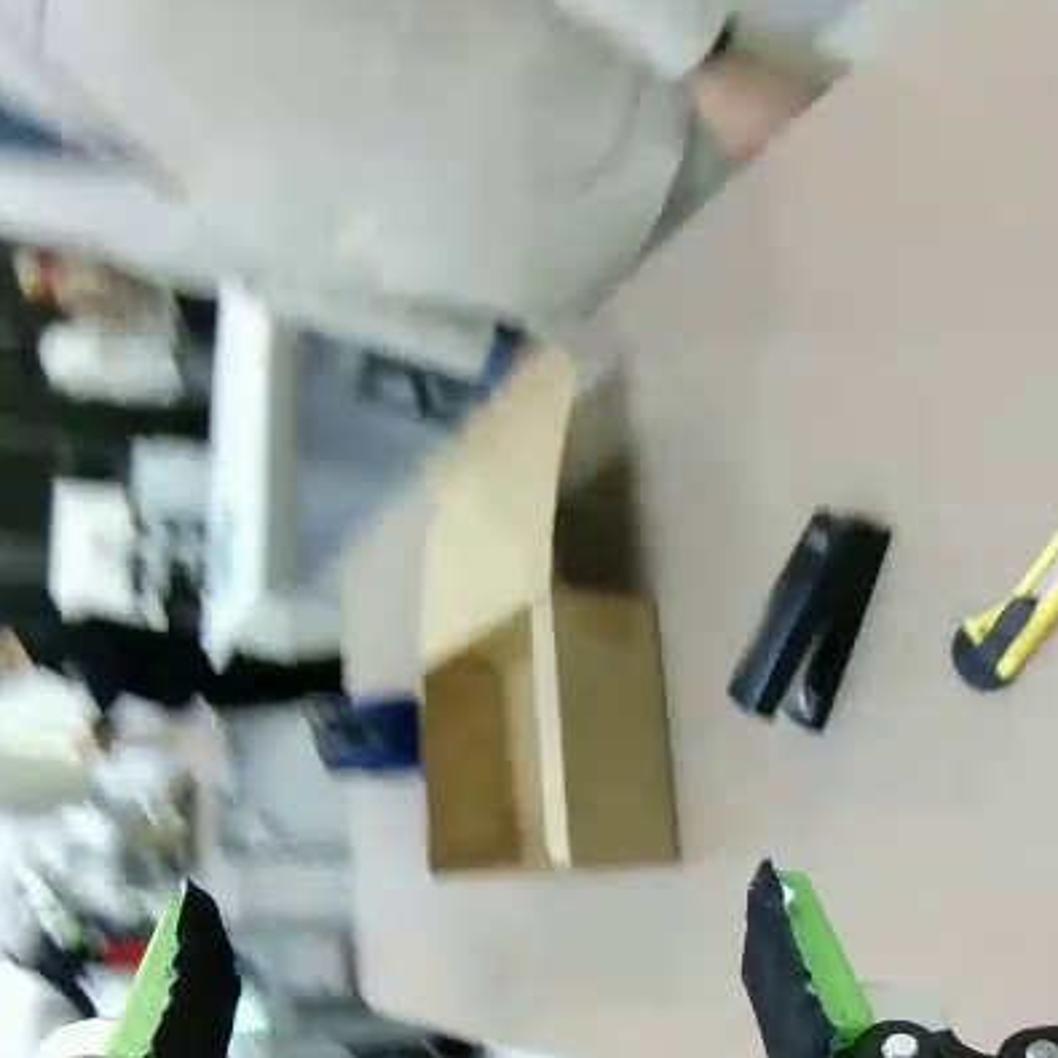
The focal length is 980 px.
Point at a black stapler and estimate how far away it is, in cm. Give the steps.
Pixel: (823, 590)
Opposite edges: (775, 710), (844, 516)
Span in pixels = sqrt((844 - 775)^2 + (710 - 516)^2) = 206 px
True span: about 10.9 cm
Distance from the camera = focal length * true span / span in pixels = 980 * 10.9 / 206 = 51.9 cm
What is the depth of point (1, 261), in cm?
692.5
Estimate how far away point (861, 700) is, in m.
0.498
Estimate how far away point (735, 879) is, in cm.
58.0
